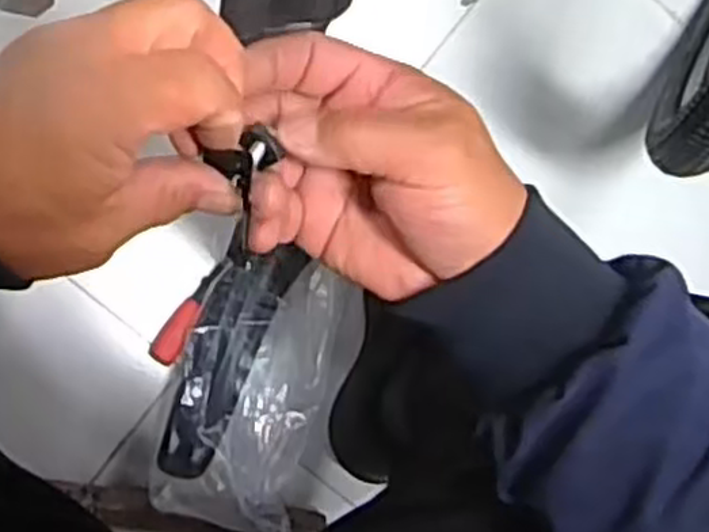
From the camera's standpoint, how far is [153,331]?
0.872 meters

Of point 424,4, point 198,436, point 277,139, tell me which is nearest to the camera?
point 277,139

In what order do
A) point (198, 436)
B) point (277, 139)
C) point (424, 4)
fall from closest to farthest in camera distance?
point (277, 139)
point (198, 436)
point (424, 4)

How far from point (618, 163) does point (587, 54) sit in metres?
0.113

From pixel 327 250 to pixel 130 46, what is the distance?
13.2cm

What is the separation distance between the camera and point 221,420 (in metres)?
0.843

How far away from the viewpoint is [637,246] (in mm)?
977

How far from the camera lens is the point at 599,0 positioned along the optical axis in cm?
97.2

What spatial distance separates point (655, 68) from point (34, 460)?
71.2 cm

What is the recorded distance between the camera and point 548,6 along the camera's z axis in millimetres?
961

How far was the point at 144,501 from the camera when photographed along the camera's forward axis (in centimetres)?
85.3

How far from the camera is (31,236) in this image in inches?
11.97

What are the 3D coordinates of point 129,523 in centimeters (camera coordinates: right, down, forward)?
(-21.1, 23.7, 84.7)

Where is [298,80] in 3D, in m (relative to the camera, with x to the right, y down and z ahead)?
(-0.024, -0.075, 0.377)

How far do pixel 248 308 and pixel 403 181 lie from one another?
53.2 cm

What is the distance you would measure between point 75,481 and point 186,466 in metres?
0.106

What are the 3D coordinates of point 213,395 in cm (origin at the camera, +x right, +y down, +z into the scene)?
(-13.3, 11.8, 84.6)

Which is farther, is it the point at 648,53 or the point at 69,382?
the point at 648,53

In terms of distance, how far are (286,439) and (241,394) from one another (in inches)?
2.29

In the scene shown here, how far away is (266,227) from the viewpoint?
14.10 inches

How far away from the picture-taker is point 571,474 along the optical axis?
0.386 m

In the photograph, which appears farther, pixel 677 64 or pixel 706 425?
pixel 677 64

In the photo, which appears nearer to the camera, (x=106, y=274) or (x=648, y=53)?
(x=106, y=274)
